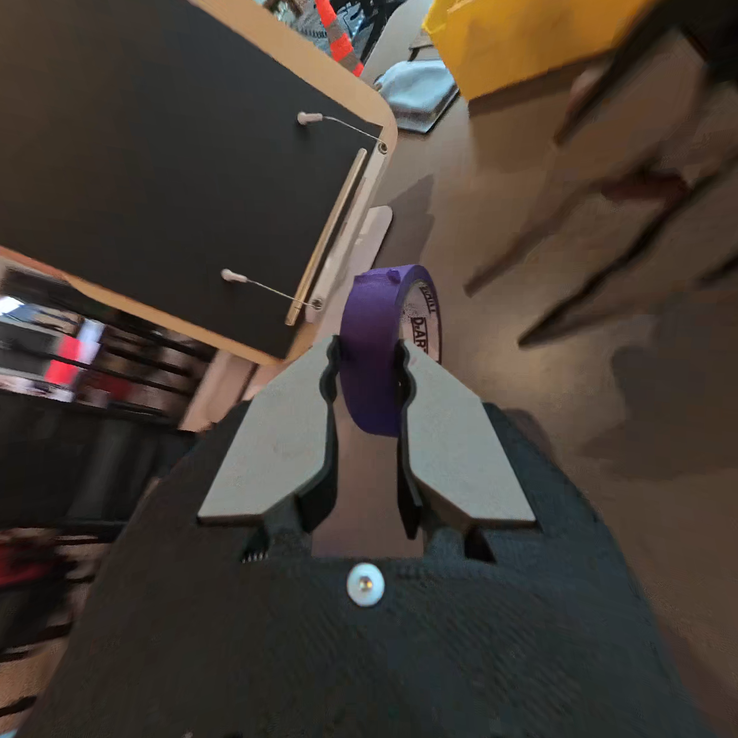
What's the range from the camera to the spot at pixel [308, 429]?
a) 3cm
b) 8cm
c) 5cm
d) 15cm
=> b
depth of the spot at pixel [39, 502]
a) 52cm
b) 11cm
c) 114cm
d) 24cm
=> c
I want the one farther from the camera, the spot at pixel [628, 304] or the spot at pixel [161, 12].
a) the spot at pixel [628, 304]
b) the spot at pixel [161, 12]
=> b
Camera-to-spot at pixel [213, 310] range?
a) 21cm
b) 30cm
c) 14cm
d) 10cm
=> b
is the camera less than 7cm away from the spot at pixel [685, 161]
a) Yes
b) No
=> b
